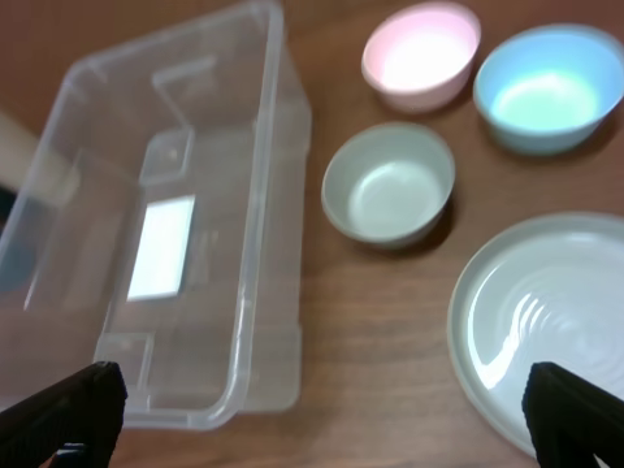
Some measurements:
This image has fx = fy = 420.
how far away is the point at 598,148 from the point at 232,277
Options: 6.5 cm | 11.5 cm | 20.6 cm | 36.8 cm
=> 36.8 cm
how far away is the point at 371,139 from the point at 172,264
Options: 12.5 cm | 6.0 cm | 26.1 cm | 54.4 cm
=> 26.1 cm
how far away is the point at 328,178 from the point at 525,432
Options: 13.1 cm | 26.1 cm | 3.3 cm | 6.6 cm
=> 26.1 cm
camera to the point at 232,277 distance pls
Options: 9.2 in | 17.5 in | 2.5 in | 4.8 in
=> 17.5 in
